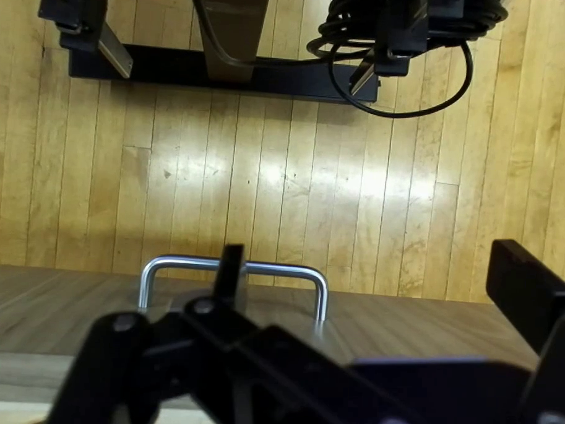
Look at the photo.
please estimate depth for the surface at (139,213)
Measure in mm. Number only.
972
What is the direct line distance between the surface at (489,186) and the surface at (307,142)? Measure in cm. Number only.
44.3
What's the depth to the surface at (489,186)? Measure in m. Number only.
1.069
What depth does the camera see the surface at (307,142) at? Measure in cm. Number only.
102.2
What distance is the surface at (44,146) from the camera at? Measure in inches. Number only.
37.0
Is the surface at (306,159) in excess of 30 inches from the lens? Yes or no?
yes
